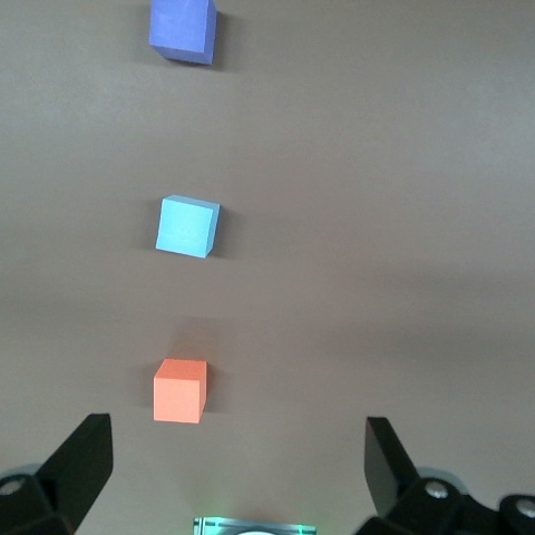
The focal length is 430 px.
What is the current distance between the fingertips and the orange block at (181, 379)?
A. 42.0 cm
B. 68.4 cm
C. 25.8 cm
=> A
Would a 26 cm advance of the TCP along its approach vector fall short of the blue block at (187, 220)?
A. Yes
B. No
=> A
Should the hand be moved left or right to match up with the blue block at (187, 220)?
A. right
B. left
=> B
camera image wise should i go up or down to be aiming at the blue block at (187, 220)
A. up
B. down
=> A
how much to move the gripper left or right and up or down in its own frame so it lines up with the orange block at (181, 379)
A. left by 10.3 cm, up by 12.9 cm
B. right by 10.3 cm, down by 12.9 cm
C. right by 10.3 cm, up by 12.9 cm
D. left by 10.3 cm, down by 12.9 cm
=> D
